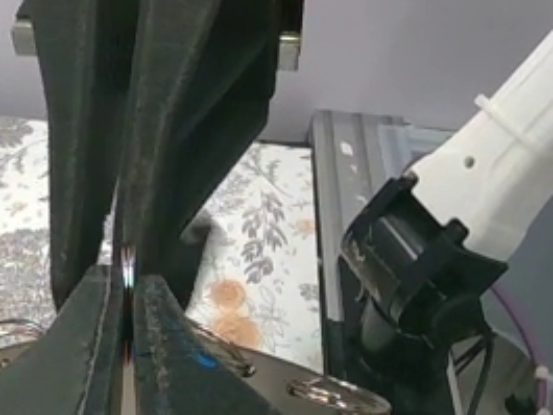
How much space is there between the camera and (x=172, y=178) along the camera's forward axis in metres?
0.16

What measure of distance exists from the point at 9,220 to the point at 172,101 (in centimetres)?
53.7

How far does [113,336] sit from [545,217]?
2.293 ft

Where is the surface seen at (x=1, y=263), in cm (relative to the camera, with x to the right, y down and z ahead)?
(-21.5, 4.4, 61.7)

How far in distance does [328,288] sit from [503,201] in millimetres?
200

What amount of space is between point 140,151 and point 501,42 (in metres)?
0.67

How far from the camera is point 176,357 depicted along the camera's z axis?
9.9 cm

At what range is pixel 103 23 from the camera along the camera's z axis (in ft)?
0.55

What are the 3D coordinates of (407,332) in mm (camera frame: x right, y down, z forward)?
(79, 77, 529)

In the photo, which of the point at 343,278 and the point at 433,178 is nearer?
the point at 433,178

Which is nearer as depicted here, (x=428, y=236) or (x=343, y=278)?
(x=428, y=236)

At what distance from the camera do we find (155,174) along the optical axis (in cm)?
15.9

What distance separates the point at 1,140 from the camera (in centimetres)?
72.7

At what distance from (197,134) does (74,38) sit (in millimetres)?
32

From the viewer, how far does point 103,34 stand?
0.555 feet

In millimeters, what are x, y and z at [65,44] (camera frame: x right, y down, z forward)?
(-44, -34, 165)

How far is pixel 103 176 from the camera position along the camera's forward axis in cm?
17.6

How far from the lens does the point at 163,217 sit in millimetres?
163

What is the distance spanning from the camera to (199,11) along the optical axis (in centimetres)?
15.7

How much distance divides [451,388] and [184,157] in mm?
457
